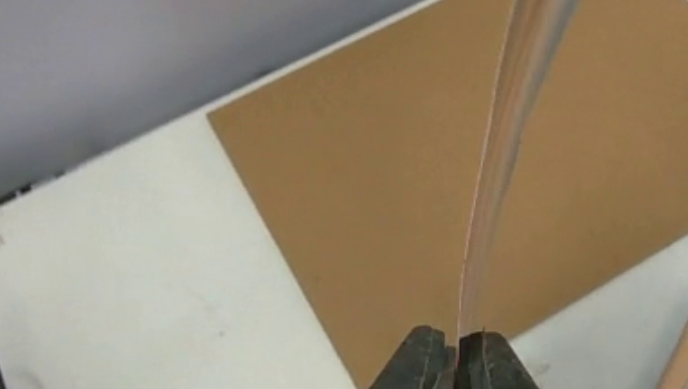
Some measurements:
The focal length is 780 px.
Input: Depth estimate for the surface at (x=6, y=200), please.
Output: About 71.2 cm.
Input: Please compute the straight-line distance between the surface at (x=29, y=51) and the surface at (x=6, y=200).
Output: About 14.3 cm.
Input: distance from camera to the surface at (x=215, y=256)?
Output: About 61.1 cm.
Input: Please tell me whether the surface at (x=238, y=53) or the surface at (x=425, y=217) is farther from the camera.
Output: The surface at (x=238, y=53).
